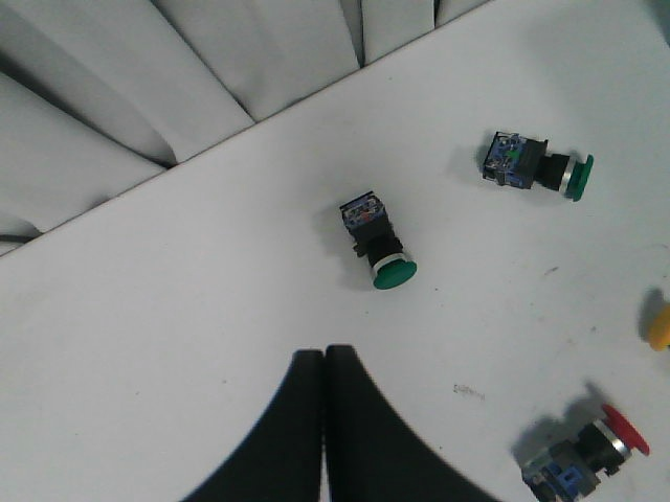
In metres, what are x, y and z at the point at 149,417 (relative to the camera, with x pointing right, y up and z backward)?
(-0.166, -0.170, -0.461)

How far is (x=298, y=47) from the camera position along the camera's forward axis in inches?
17.04

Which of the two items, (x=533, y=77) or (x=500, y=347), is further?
(x=533, y=77)

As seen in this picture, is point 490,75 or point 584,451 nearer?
point 584,451

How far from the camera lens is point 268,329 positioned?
459mm

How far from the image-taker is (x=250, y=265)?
0.480 meters

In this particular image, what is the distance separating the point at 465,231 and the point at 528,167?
7.3cm

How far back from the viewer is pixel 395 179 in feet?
1.539

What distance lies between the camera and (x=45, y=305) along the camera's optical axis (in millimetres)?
516

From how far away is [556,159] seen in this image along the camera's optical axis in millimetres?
410

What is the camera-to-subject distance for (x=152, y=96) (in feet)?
1.299

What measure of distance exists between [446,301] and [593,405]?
0.128 m

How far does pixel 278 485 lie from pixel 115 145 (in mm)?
452

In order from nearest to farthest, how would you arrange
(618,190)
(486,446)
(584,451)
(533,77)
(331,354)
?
(331,354) → (584,451) → (486,446) → (618,190) → (533,77)

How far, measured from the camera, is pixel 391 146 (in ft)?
1.574

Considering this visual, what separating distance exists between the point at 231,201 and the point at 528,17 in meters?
0.331

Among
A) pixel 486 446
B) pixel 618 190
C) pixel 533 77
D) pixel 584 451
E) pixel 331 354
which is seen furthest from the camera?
pixel 533 77

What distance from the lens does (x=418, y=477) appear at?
0.064 meters

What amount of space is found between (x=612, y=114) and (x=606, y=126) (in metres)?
0.012

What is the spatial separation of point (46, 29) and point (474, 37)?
36.3cm

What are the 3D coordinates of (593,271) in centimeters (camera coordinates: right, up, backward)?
(20.3, -3.4, -40.9)

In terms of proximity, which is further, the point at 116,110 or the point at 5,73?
the point at 116,110

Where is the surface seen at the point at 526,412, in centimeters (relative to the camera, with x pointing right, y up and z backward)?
(14.4, -14.0, -39.2)
